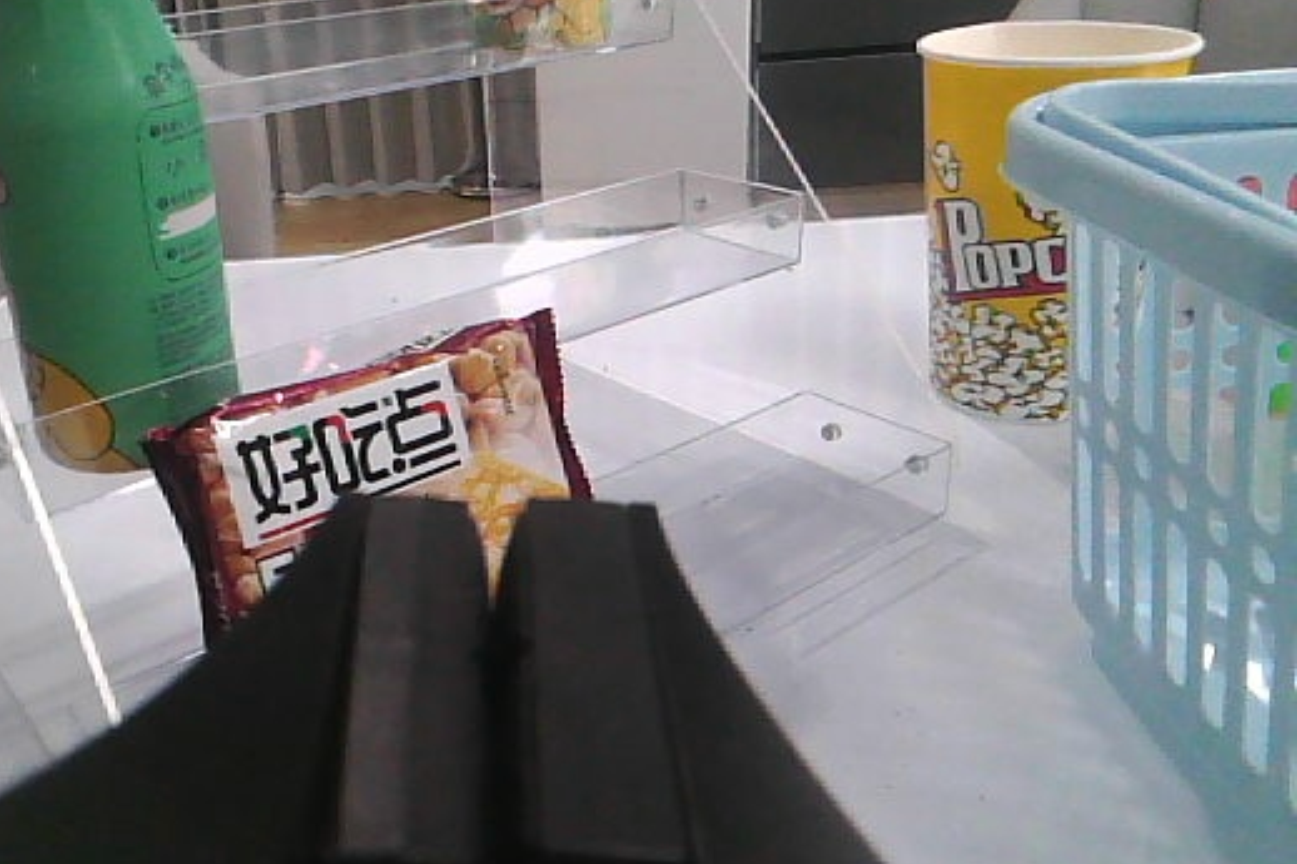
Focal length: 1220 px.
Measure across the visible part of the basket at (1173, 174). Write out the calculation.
Real size ≈ 20.9 cm
Edge pixels: (1151, 81), (1151, 727)
Apparent size = 727 - 81 = 646 px
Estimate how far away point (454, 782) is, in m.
0.078
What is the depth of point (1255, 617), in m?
0.320
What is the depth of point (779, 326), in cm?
74.2
